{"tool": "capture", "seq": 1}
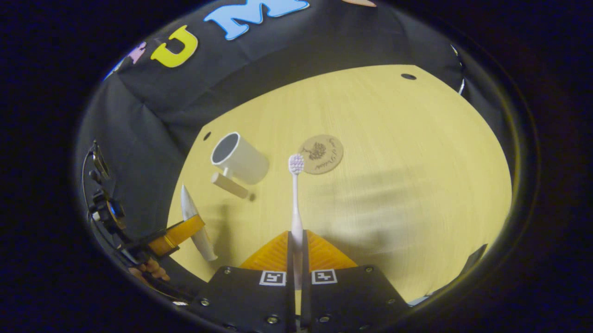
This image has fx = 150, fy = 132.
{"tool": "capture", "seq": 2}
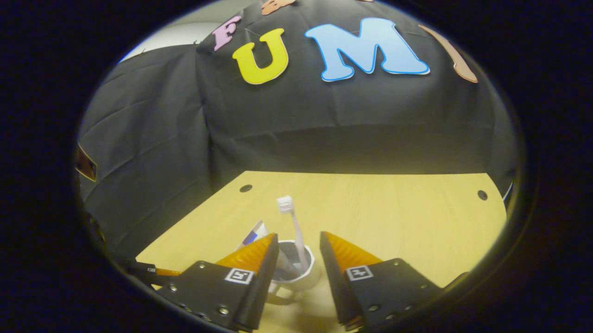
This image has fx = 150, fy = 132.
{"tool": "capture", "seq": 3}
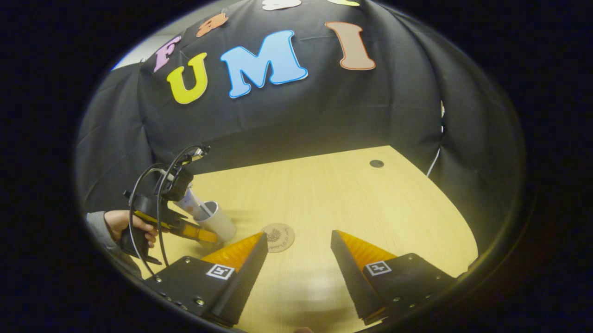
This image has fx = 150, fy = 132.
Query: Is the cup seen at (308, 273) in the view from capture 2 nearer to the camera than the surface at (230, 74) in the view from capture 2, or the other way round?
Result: The cup seen at (308, 273) in the view from capture 2 is nearer the lens.
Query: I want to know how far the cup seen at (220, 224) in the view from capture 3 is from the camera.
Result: 310mm.
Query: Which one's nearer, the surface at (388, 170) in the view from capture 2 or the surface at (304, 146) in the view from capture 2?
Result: The surface at (388, 170) in the view from capture 2, it seems.
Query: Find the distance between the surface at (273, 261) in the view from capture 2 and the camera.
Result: Somewhere near 102mm.
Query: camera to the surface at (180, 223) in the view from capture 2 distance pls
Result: Its depth is about 395mm.
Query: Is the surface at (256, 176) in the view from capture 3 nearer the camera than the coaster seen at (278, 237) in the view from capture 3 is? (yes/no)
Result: No.
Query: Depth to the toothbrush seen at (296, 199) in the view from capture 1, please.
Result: Estimated at 154mm.
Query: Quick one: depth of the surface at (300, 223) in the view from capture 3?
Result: Somewhere near 367mm.
